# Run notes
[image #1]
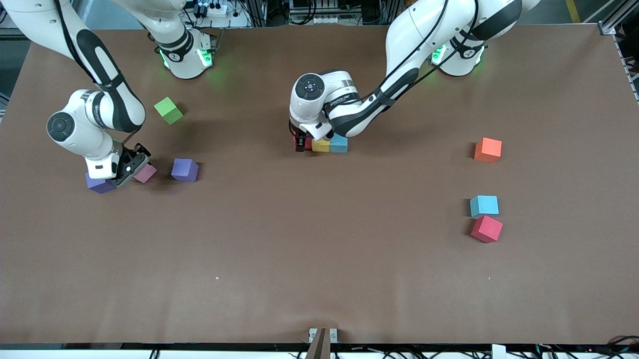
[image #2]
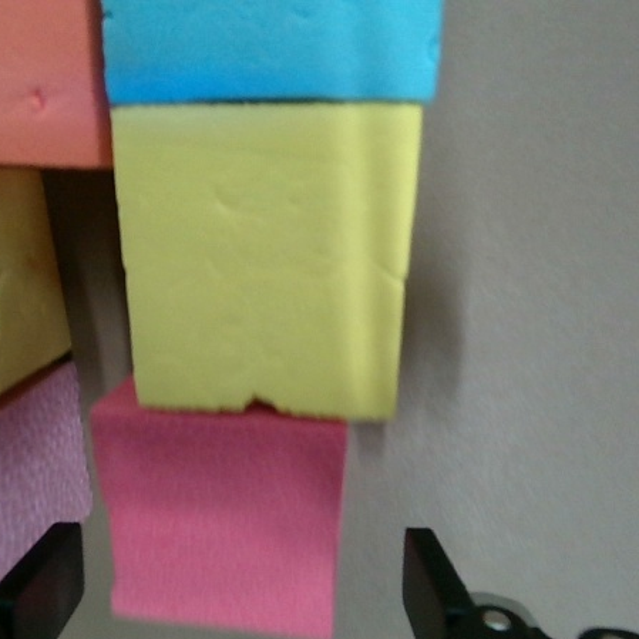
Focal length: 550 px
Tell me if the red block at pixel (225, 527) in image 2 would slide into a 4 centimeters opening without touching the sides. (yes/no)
no
